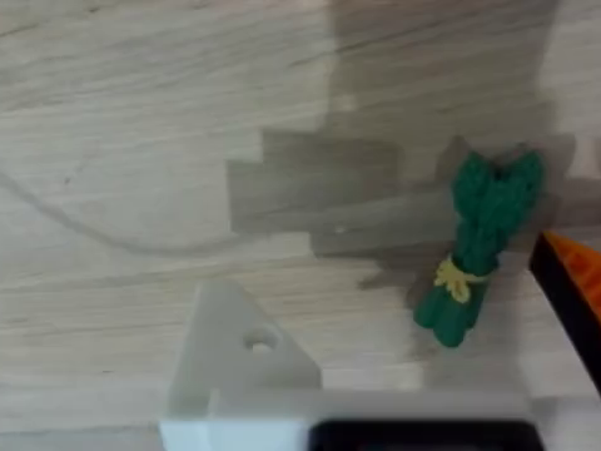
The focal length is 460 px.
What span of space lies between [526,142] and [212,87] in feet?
0.41

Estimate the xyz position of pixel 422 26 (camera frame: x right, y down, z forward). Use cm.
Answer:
(4.3, -6.9, 15.7)

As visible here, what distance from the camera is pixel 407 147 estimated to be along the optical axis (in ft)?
0.61

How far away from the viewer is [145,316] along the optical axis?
25.8 cm

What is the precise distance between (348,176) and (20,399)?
0.28 m

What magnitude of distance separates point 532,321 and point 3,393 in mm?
339

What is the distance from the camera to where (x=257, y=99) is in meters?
0.18

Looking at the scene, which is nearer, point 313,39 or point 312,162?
point 313,39

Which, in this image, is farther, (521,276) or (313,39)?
(521,276)

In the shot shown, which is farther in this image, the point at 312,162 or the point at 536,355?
the point at 536,355

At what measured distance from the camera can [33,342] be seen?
0.914ft

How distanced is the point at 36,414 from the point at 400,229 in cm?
29.0

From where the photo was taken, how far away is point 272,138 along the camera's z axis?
187 mm

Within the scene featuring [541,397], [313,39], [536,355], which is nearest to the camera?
[313,39]

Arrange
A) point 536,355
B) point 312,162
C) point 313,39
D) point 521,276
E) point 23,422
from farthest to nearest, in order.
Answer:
point 23,422 > point 536,355 > point 521,276 > point 312,162 > point 313,39

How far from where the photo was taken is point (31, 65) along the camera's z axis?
0.18 metres

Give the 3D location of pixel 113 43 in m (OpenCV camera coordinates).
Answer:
(-0.068, -0.066, 0.169)

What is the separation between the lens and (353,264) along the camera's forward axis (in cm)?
22.5

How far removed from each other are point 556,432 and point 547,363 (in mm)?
83

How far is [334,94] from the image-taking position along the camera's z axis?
17.4cm

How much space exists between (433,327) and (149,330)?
0.520 ft

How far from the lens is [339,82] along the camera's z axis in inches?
6.73

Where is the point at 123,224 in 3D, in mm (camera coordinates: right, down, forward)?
(-84, 0, 220)
